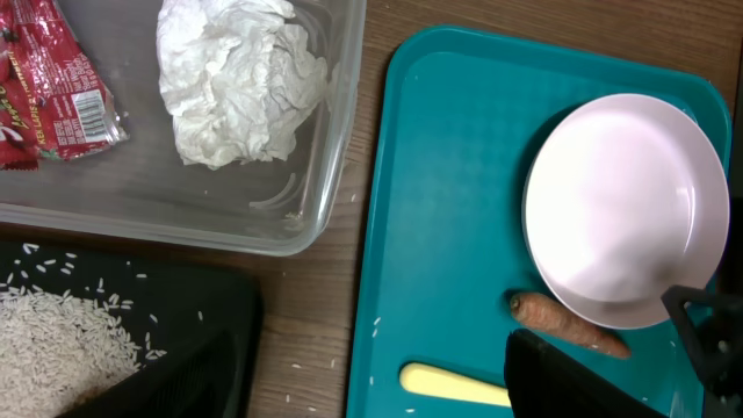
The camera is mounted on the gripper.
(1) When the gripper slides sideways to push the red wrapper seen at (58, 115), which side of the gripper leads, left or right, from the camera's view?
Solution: left
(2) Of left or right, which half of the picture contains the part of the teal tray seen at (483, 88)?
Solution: right
